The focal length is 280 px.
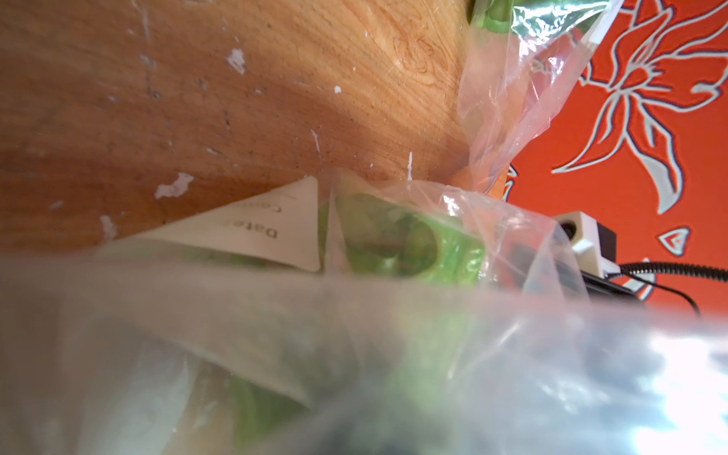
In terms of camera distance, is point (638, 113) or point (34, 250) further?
point (638, 113)

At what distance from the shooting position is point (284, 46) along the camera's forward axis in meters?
0.107

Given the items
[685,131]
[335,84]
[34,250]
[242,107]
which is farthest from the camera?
[685,131]

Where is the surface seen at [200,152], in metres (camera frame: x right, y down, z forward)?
(-0.054, -0.023, 0.092)

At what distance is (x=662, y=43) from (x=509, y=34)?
488mm

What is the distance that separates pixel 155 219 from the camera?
86mm

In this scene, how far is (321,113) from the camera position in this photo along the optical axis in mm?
129

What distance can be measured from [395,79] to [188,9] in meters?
0.117

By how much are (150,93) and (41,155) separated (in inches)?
1.10

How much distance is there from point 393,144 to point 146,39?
13.5 cm

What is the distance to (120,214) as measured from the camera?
0.258 ft

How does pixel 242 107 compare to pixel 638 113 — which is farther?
pixel 638 113

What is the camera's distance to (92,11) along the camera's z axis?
66 millimetres

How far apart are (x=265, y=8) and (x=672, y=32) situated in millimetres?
684

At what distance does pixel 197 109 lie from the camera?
0.088m

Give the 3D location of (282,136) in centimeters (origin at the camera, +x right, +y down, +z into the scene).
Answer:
(-3.4, -3.6, 11.5)

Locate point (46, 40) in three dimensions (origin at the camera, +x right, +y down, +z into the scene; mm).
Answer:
(-71, -39, 62)

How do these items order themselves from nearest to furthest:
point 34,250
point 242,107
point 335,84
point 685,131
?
point 34,250 < point 242,107 < point 335,84 < point 685,131

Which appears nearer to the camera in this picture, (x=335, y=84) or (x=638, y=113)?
(x=335, y=84)

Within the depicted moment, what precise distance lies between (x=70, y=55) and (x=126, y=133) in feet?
0.059

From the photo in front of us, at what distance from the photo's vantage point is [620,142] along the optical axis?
1.595 feet

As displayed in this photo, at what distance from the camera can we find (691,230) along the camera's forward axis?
439mm

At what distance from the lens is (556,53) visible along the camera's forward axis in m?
0.206
